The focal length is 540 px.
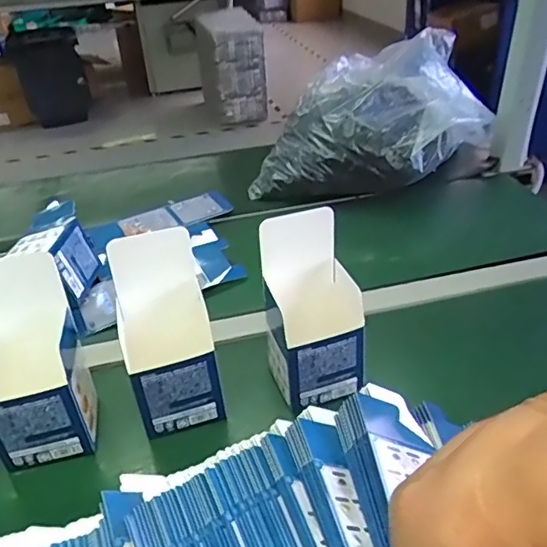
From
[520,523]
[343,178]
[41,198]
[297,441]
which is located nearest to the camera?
[520,523]

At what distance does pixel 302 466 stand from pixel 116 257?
0.259m

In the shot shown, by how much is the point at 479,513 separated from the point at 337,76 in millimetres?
919

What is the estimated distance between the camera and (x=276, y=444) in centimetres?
39.5

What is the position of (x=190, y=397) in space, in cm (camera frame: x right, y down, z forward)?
(-8.1, 12.0, 52.7)

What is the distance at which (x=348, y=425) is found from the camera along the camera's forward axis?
406 mm

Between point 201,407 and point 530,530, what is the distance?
1.408 feet

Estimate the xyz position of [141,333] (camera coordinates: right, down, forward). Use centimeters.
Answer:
(-12.2, 5.5, 50.0)

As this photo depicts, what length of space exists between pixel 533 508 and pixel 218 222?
78.4cm

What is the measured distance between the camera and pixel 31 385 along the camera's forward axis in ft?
1.743

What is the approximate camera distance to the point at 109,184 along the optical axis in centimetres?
102.1

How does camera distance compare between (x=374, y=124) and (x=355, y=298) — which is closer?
(x=355, y=298)

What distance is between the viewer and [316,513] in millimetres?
353

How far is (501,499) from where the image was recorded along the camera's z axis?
14.2 centimetres

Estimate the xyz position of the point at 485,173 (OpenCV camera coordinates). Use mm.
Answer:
(378, -179, 966)

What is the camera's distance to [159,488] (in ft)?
1.260

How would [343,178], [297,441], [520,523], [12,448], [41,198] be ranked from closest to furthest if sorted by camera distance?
1. [520,523]
2. [297,441]
3. [12,448]
4. [343,178]
5. [41,198]

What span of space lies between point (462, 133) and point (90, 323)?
75.4 cm

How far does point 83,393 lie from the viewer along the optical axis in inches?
20.64

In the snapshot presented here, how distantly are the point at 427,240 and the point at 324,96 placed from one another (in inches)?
14.61

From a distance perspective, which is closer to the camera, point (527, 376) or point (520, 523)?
point (520, 523)

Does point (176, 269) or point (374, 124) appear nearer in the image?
point (176, 269)

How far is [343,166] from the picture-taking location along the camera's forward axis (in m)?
0.869
